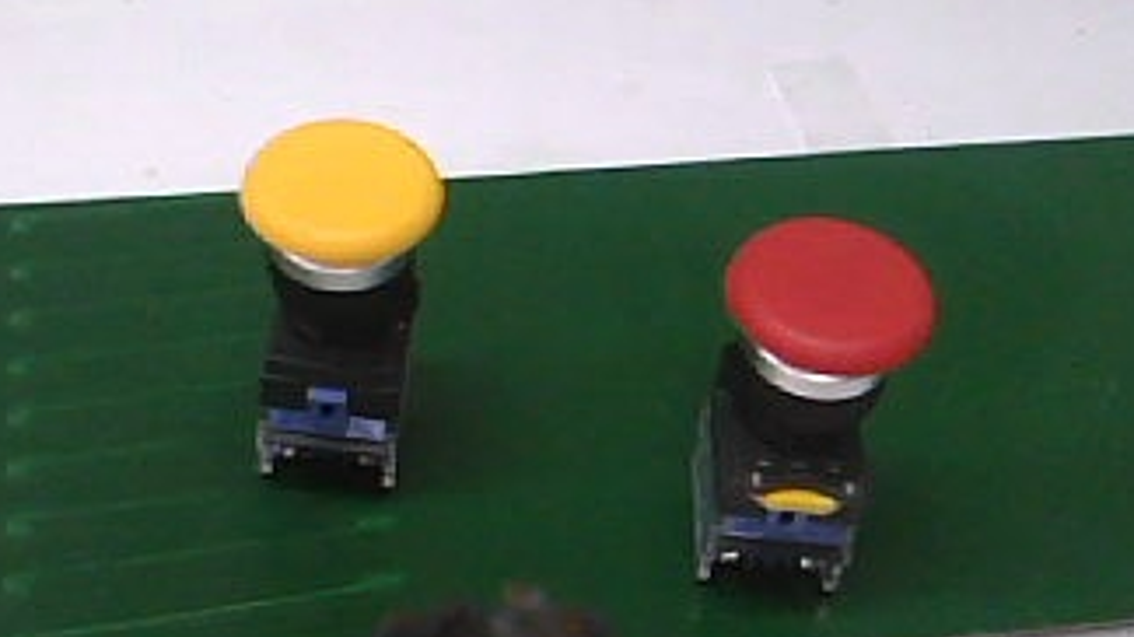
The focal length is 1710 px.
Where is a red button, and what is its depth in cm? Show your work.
Location: (820, 288)
Edge pixels: (729, 297), (932, 297)
Size in pixels = 932 - 729 = 203 px
Real size ≈ 3.7 cm
Distance = focal length * real size / size in pixels = 1710 * 3.7 / 203 = 31.2 cm
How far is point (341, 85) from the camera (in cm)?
56.5
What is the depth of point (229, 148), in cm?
54.0
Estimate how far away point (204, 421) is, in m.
0.38
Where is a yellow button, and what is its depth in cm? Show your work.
Location: (337, 190)
Edge pixels: (243, 194), (442, 194)
Size in pixels = 442 - 243 = 199 px
Real size ≈ 3.7 cm
Distance = focal length * real size / size in pixels = 1710 * 3.7 / 199 = 31.8 cm
